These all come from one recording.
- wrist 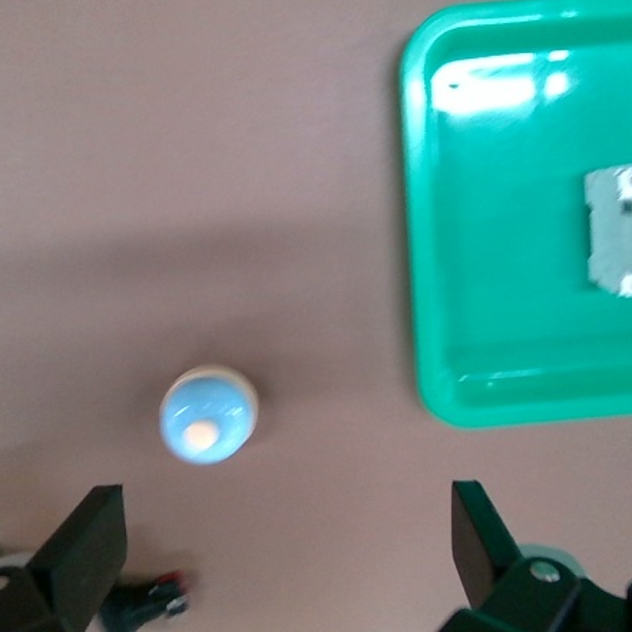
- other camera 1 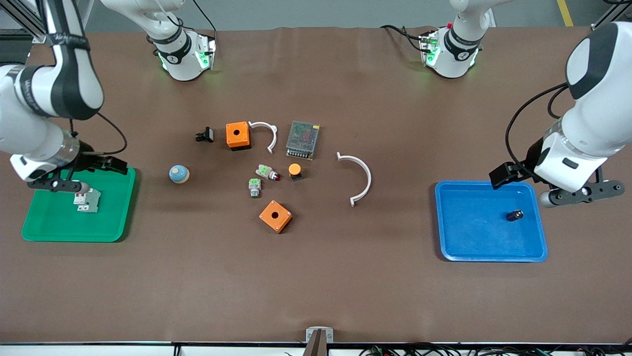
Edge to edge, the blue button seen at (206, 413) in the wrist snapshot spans 64 millimetres.
